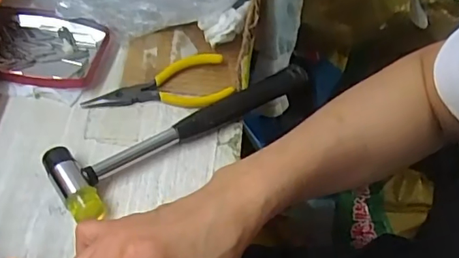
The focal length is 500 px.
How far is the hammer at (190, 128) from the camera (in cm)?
40.8
